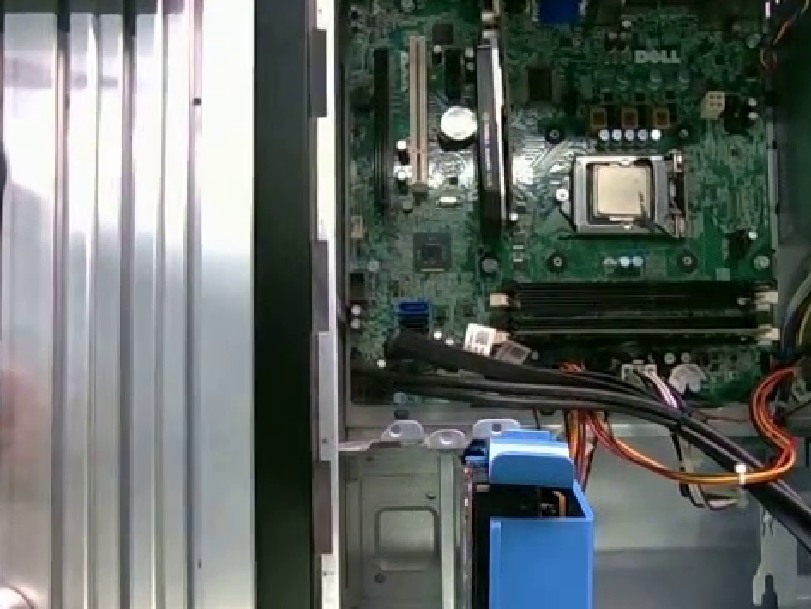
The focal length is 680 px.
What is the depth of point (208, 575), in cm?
39.3
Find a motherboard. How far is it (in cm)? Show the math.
Position in the image: (558, 143)
Endpoints: (345, 193), (768, 193)
Size in the image = 768 − 345 = 423 px
Physical size ≈ 24.5 cm
Distance = focal length × physical size ÷ size in the image = 680 × 24.5 ÷ 423 = 39.4 cm
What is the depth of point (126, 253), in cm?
40.1
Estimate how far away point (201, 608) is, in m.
0.393
